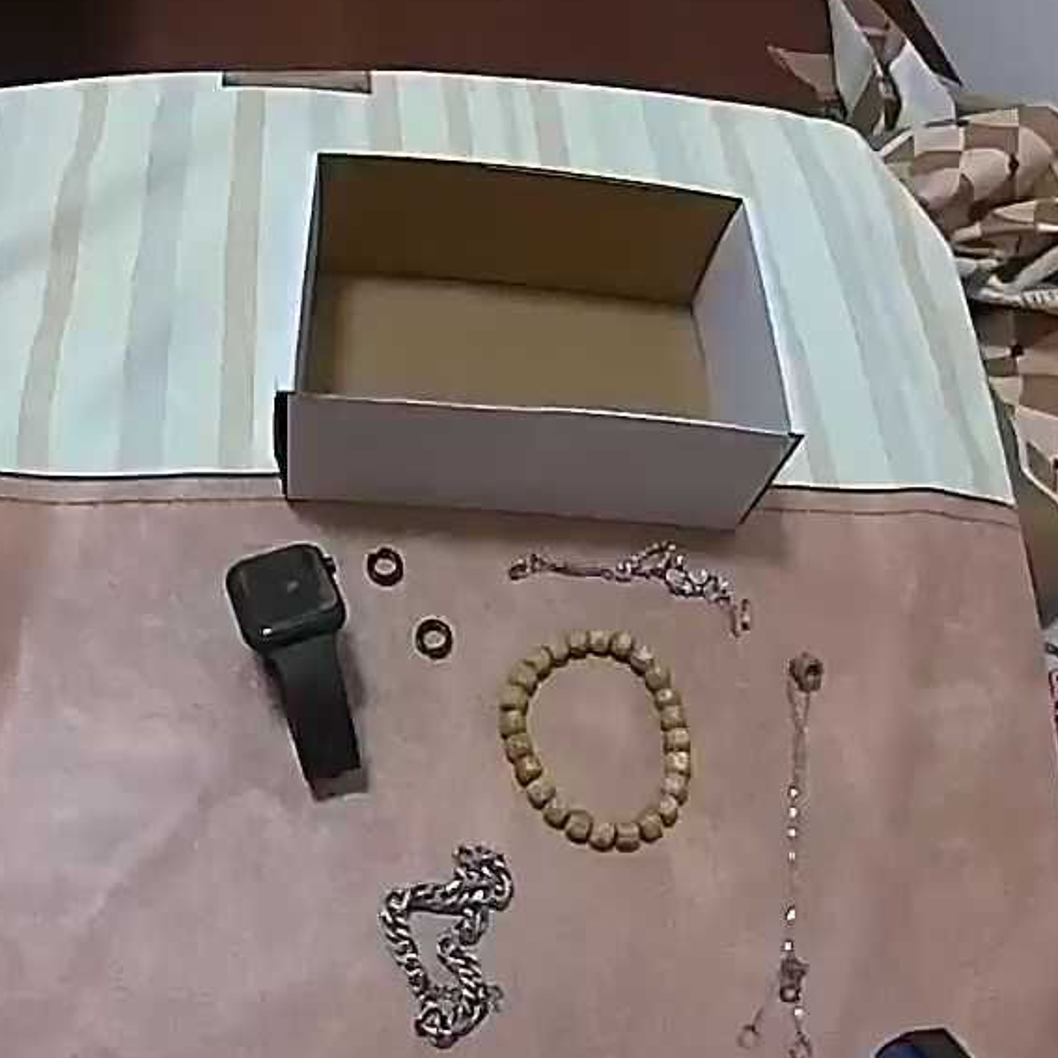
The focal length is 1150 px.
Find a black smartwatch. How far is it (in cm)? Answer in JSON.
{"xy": [288, 609], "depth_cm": 35.5}
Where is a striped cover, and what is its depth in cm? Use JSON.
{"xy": [51, 280], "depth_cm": 44.9}
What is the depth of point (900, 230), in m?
0.500
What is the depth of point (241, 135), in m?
0.487
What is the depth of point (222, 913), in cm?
36.6
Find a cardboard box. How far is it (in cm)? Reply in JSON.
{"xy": [517, 340], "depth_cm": 45.6}
